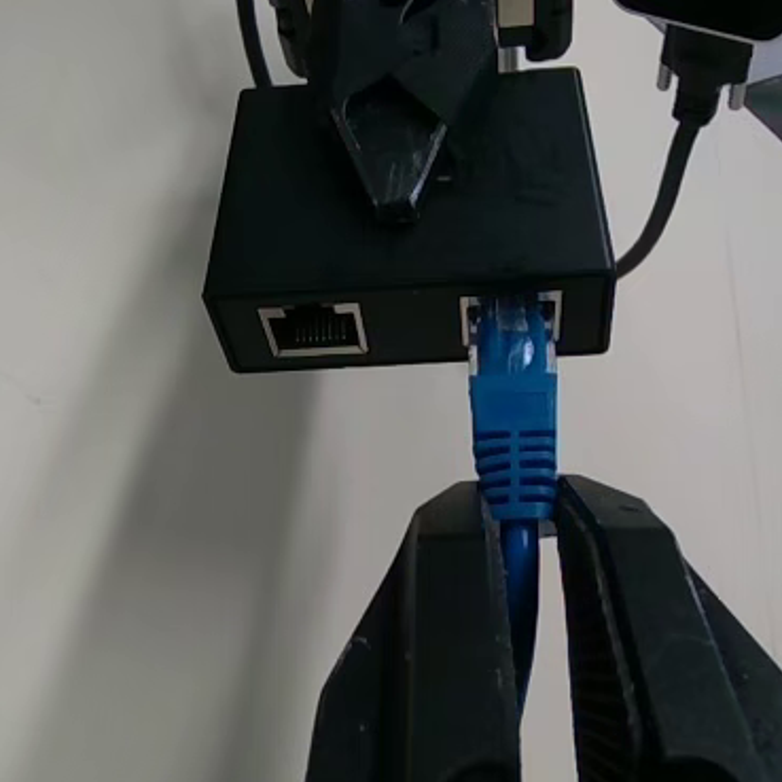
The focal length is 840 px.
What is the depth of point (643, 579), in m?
0.073
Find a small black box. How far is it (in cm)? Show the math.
Pixel: (312, 287)
Opposite edges: (217, 231), (602, 209)
Size in the image = √((602 − 217)² + (231 − 209)²) = 386 px
Physical size ≈ 5.4 cm
Distance = focal length × physical size / size in the image = 840 × 5.4 / 386 = 11.8 cm
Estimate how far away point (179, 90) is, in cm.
27.9
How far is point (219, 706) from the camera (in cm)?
19.6
